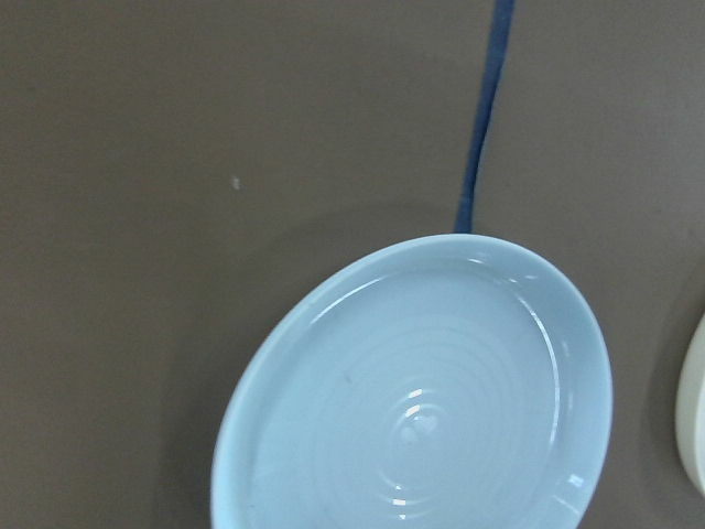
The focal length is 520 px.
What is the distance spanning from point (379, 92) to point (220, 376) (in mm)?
128

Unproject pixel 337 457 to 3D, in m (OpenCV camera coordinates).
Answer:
(-0.006, 0.077, 0.217)

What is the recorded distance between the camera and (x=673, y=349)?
0.285 metres

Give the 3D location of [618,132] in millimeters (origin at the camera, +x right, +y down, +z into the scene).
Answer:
(128, -68, 249)

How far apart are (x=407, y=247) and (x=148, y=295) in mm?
96

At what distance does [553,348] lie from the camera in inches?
9.60

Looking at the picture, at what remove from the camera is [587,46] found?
0.236 m

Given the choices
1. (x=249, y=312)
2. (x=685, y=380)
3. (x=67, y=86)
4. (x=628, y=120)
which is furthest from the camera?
(x=685, y=380)

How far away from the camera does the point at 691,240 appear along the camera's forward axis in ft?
0.910

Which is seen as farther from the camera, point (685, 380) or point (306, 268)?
point (685, 380)

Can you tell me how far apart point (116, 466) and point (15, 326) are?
63 mm

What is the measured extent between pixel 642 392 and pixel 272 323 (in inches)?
8.25

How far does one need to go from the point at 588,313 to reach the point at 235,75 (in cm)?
18.0

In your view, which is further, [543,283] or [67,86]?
[543,283]

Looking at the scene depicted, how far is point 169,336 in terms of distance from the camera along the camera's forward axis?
0.192m

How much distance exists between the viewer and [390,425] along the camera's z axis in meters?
0.223

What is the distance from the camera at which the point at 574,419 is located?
0.253m

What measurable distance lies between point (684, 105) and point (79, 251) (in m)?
0.285

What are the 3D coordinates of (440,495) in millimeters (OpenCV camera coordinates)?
(40, 101, 237)

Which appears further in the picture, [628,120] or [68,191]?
[628,120]

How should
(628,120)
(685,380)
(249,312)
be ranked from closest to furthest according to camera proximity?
(249,312)
(628,120)
(685,380)

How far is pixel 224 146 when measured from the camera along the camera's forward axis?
0.189m

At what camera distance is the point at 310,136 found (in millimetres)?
199
